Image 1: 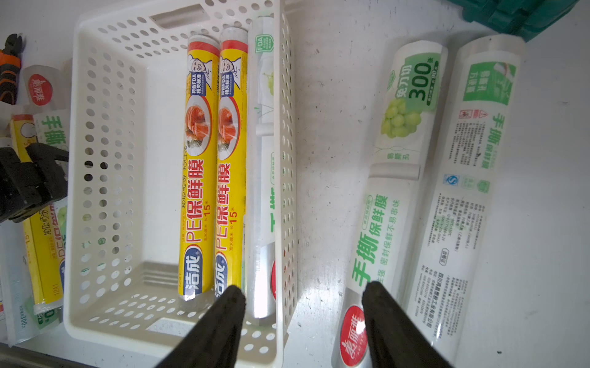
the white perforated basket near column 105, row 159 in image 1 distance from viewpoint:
27 centimeters
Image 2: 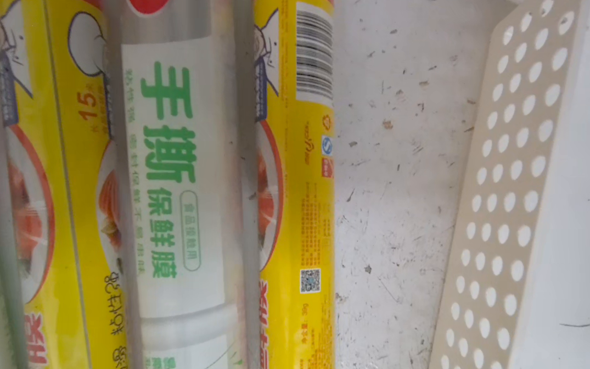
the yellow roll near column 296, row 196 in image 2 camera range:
17 centimeters
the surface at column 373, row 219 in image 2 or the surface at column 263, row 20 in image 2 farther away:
the surface at column 373, row 219 in image 2
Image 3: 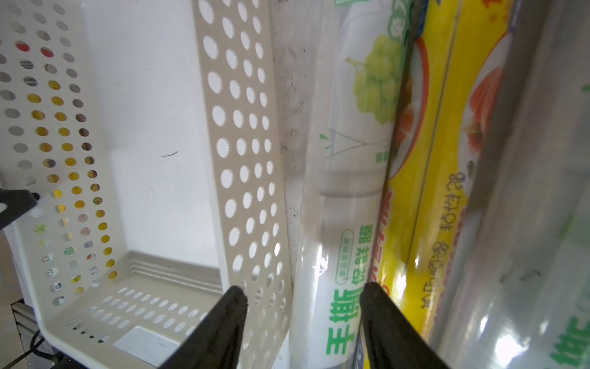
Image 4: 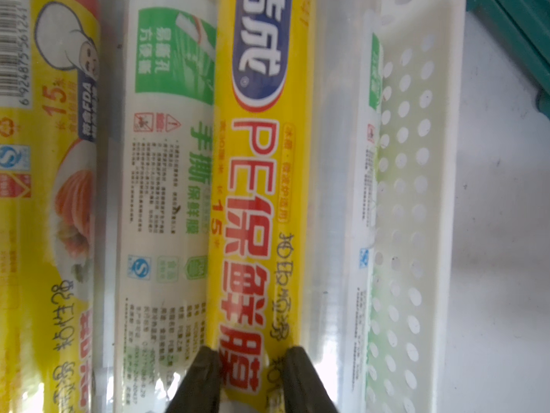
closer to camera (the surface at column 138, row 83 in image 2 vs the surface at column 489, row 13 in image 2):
the surface at column 138, row 83 in image 2
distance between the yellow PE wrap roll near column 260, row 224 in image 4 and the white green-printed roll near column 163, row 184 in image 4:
4 centimeters
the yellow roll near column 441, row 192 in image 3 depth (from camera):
10 centimeters
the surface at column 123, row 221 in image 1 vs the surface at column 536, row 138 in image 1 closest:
the surface at column 536, row 138 in image 1
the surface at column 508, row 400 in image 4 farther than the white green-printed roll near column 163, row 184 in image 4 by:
16 centimeters
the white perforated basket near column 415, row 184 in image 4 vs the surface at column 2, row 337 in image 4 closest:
the surface at column 2, row 337 in image 4
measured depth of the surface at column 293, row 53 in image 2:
18 centimeters
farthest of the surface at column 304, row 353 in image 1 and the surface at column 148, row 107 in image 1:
the surface at column 148, row 107 in image 1
